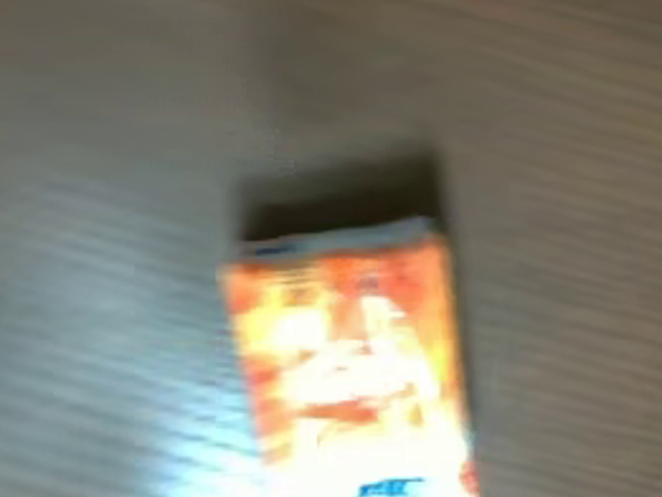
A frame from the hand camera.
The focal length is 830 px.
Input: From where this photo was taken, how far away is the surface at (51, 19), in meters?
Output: 0.202
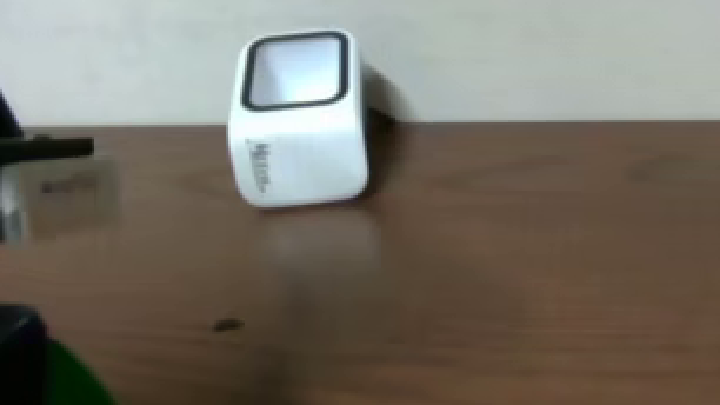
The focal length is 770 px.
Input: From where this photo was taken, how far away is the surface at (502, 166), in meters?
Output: 0.543
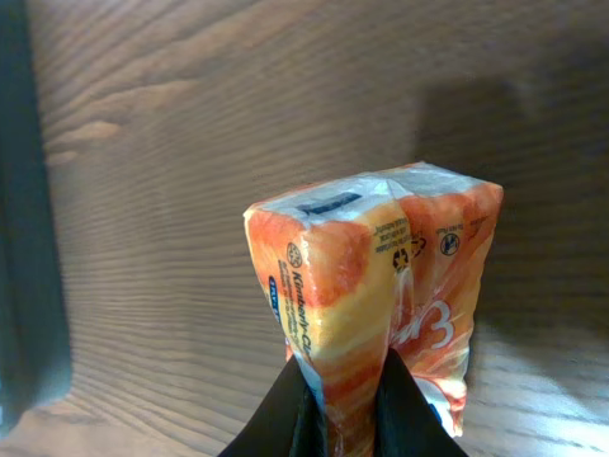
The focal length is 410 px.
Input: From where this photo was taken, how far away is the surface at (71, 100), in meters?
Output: 0.285
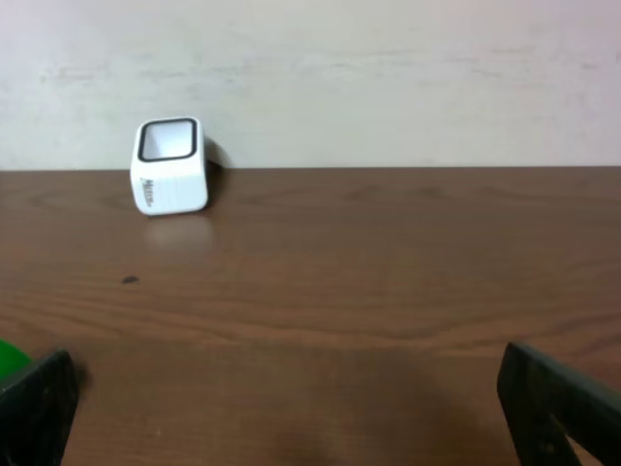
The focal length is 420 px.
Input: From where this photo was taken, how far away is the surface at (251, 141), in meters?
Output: 0.600
